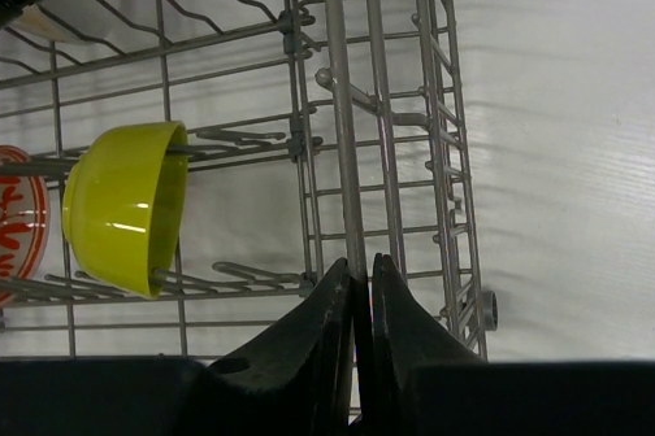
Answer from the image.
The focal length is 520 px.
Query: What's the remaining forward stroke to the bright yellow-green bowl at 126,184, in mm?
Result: 89
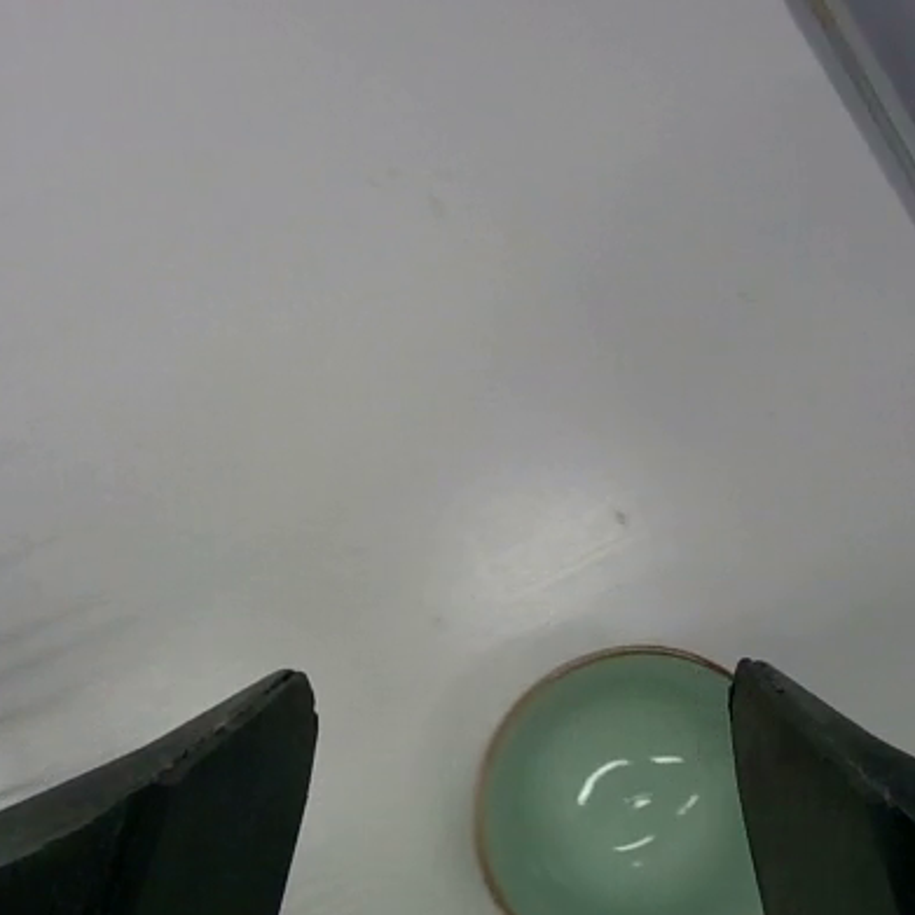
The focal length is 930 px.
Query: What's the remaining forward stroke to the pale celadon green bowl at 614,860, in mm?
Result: 65
